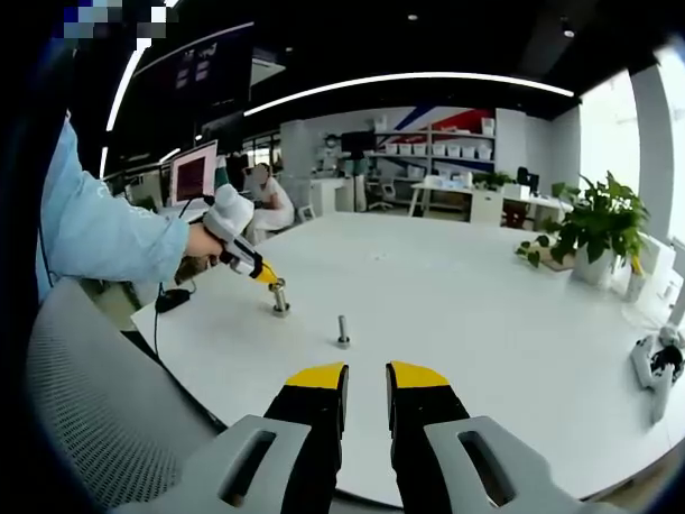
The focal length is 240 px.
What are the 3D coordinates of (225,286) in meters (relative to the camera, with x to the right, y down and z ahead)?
(-0.316, 0.079, 0.586)

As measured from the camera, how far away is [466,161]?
172.32 inches

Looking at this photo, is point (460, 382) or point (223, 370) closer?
point (460, 382)

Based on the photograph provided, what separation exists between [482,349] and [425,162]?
5364 mm

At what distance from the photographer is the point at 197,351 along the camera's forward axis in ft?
1.159

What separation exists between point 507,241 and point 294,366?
91.3 centimetres

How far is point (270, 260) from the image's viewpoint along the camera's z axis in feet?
2.418

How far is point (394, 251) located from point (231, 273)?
514 millimetres

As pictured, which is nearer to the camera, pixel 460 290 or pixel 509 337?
pixel 509 337

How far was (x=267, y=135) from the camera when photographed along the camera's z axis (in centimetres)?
610.4

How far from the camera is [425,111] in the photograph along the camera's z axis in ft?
15.228

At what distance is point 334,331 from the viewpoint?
41.2cm

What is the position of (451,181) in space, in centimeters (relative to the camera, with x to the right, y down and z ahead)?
(153.0, -108.5, 301.4)

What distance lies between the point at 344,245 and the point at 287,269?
0.244 meters

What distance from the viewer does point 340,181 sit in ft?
13.450

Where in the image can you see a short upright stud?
(280,301)

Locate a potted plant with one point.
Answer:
(594, 227)

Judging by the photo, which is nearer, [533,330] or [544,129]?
[533,330]

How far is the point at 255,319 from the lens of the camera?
452 millimetres
